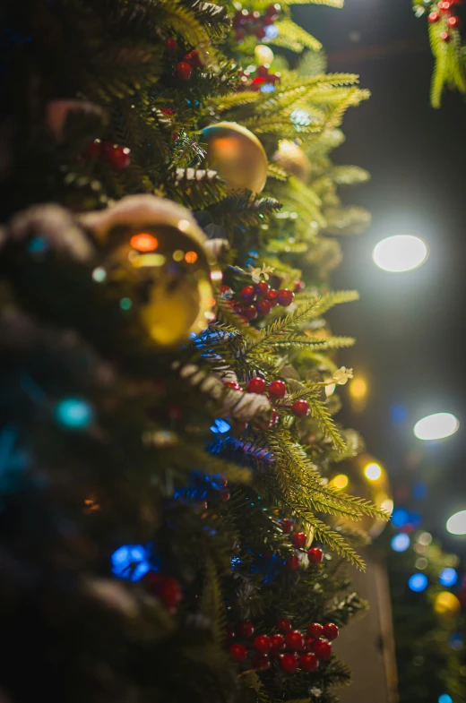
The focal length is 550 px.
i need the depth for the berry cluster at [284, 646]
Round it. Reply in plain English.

Close to 0.40 metres.

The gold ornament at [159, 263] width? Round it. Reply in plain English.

Approximately 0.08 metres.

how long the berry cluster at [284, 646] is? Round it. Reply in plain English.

0.07 metres or so.

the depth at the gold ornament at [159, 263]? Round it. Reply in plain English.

0.28 metres, roughly.

